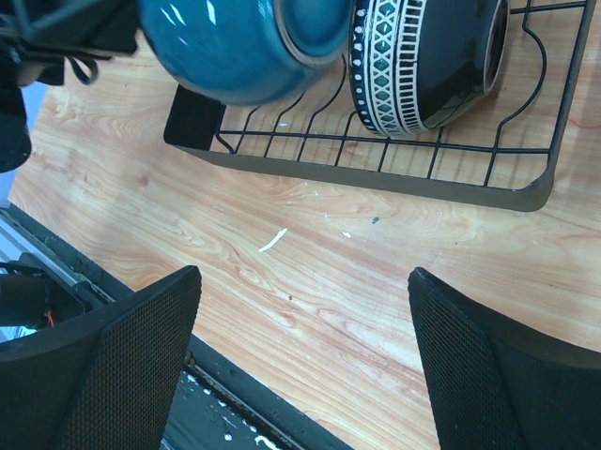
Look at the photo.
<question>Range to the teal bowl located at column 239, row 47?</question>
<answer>~18.0 centimetres.</answer>
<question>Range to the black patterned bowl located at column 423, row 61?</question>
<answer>~19.5 centimetres.</answer>
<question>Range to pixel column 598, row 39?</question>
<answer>~23.6 centimetres.</answer>
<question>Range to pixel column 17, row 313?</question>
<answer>~48.5 centimetres.</answer>
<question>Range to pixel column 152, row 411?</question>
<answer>~11.0 centimetres.</answer>
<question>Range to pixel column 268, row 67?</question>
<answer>~18.6 centimetres.</answer>
